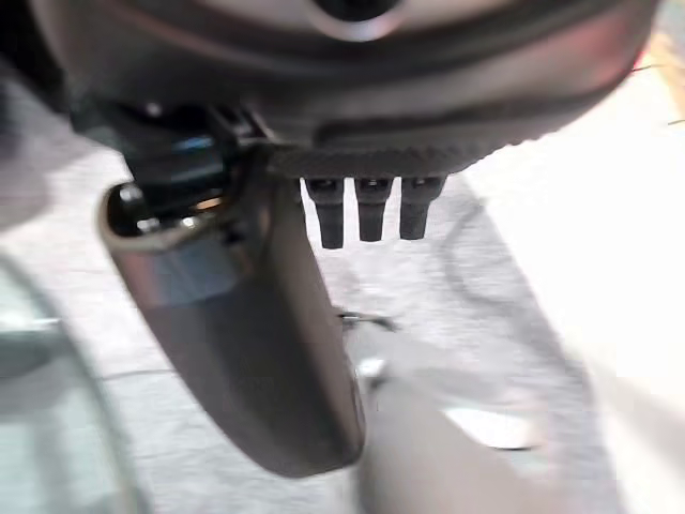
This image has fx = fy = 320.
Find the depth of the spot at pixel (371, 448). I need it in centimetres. I'd say 18 centimetres.
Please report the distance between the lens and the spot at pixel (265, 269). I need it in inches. Maybe 3 inches.
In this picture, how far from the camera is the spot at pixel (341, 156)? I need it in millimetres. Depth: 70 millimetres.
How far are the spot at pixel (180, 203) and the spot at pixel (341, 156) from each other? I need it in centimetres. Roughly 3 centimetres in a straight line.
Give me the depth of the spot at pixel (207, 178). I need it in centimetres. The depth is 6 centimetres.
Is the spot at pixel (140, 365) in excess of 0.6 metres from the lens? no
